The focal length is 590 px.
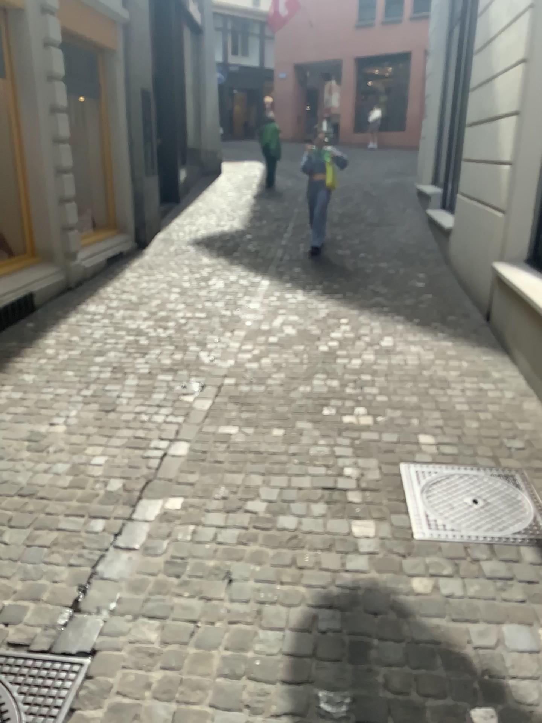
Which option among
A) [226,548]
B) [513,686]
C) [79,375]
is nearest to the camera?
[513,686]

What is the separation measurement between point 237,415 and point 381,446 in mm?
880

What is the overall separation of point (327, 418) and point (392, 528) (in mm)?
1075

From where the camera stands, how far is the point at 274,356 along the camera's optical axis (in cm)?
446

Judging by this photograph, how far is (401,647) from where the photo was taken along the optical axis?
1.90 metres

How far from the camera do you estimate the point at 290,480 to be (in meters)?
2.84

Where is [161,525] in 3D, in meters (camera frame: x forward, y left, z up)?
(2.52, 0.47, -0.73)

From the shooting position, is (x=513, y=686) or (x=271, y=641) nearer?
(x=513, y=686)

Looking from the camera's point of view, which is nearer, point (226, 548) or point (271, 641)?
point (271, 641)

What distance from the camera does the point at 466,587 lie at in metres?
2.14

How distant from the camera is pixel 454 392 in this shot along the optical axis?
3744mm

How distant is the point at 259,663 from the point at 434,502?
3.78ft

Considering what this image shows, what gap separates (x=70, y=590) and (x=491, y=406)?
2543 mm

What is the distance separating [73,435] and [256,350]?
5.65 ft

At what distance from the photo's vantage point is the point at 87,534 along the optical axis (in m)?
2.45

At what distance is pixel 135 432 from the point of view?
3293 millimetres

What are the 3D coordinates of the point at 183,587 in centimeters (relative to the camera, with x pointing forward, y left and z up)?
(216, 32, -86)

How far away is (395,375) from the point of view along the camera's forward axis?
4.03 meters

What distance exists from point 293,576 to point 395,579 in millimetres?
377

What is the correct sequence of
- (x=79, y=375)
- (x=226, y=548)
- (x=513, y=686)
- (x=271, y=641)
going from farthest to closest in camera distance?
(x=79, y=375)
(x=226, y=548)
(x=271, y=641)
(x=513, y=686)

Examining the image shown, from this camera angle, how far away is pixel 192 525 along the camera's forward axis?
2516 mm

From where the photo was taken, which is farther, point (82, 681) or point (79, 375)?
point (79, 375)

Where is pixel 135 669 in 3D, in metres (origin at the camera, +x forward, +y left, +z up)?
(1.82, 0.42, -0.98)
